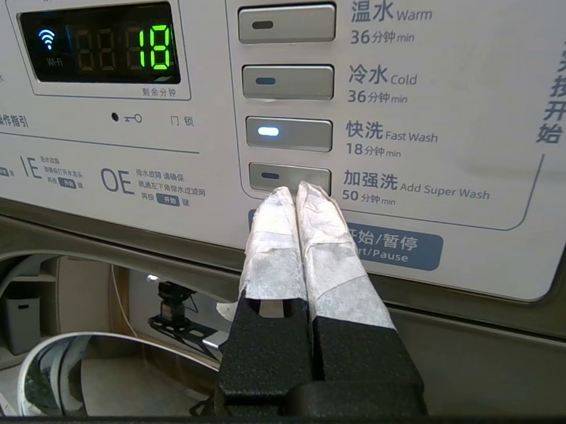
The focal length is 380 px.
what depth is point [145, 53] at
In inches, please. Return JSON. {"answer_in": 5.4}
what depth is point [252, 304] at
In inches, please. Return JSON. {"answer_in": 3.4}
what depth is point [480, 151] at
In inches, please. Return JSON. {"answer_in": 4.3}
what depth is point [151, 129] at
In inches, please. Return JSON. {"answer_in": 5.8}
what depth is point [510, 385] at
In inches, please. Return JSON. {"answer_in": 5.7}
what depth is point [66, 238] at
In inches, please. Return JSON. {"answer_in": 8.0}
